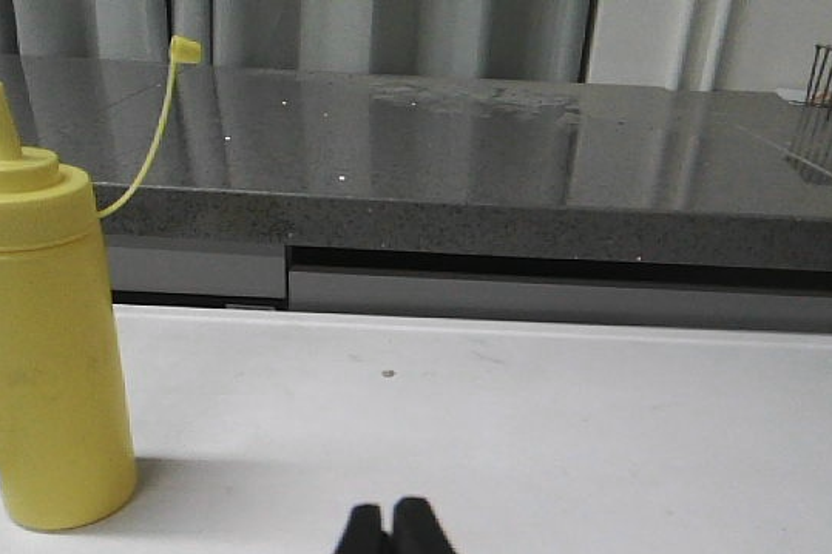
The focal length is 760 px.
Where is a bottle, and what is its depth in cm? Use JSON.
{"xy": [20, 246], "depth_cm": 29.4}
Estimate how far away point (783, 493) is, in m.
0.415
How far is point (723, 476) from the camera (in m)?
0.427
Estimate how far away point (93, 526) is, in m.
0.368
